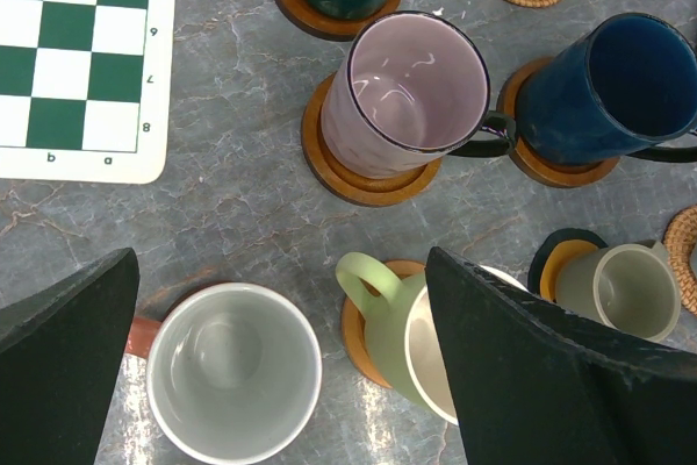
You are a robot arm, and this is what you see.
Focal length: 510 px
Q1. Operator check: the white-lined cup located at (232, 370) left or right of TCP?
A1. Left, no doubt.

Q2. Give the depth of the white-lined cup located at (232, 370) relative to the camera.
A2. About 324 millimeters.

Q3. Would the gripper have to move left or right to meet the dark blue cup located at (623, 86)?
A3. Easy: right.

